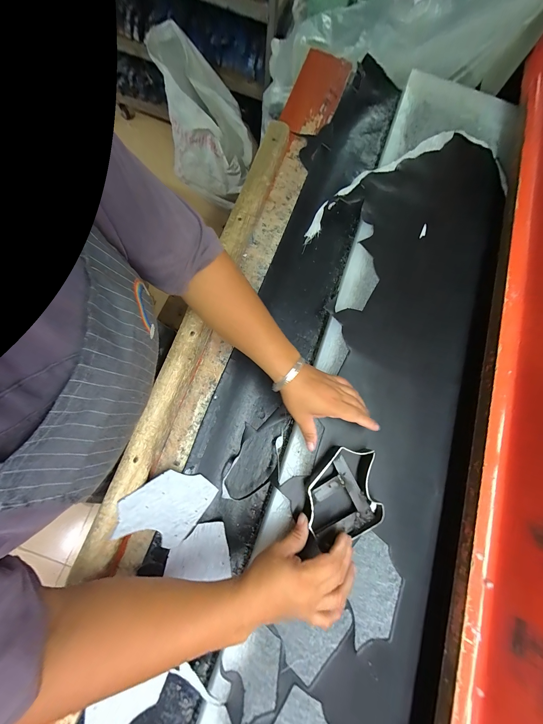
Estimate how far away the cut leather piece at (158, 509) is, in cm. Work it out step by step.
Edge pixels: (117, 504), (210, 504)
Real size ≈ 13.7 cm
Size in pixels = 210 - 117 = 93 px
Focal length ≈ 260 px
Depth = focal length × real size / size in pixels = 260 × 13.7 / 93 = 38.3 cm
